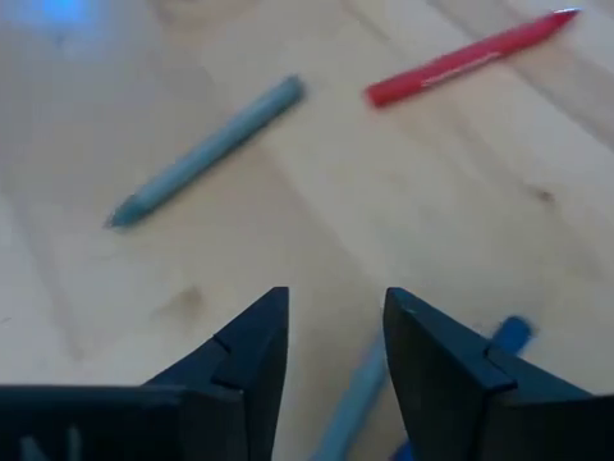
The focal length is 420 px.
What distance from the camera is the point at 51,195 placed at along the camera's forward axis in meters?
0.158

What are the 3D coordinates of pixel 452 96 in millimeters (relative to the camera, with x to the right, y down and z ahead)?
(55, -50, 156)

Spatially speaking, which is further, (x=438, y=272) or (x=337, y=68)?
(x=337, y=68)

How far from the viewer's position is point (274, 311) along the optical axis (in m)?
0.087

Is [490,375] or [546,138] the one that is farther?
[546,138]

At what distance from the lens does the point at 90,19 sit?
19.4 centimetres

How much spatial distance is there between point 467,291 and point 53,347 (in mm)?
136

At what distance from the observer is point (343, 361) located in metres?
0.124

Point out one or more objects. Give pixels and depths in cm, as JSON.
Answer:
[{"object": "grey pencil", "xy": [206, 151], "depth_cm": 15.2}, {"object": "red pen", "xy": [471, 56], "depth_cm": 15.8}, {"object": "blue stick", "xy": [356, 397], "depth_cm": 11.9}]

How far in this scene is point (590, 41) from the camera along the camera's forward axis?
15.9cm

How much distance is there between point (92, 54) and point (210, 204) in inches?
3.95

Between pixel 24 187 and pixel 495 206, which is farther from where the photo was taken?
pixel 24 187

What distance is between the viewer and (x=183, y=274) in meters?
0.140

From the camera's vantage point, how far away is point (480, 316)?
0.409 ft

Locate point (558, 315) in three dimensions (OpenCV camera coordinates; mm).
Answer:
(75, 25, 123)

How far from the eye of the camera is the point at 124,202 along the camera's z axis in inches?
5.79

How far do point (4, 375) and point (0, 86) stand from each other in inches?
5.10

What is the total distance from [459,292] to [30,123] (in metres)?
0.183
